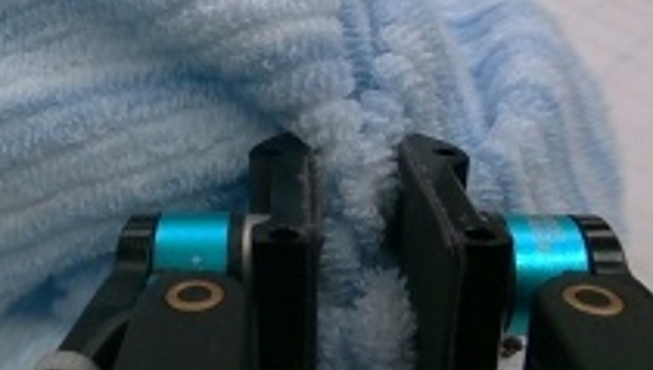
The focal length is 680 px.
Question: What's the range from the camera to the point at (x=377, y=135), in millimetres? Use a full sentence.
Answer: Along the camera's viewing axis, the point at (x=377, y=135) is 106 millimetres out.

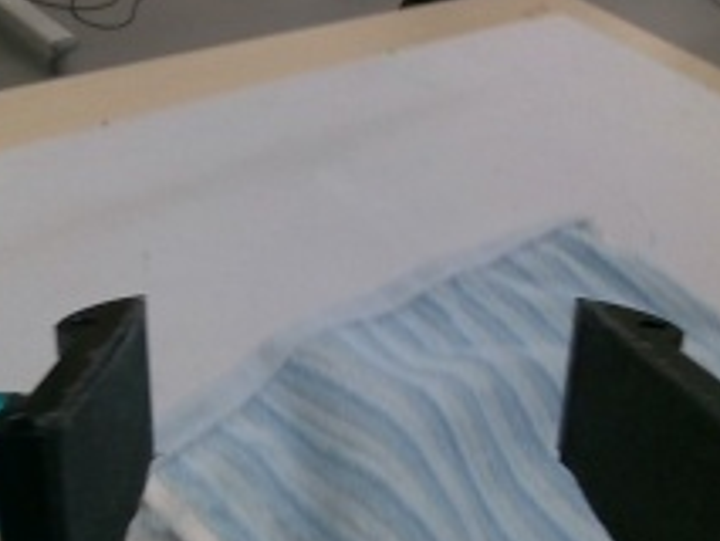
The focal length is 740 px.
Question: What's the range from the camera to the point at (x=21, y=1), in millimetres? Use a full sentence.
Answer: Along the camera's viewing axis, the point at (x=21, y=1) is 1659 millimetres out.

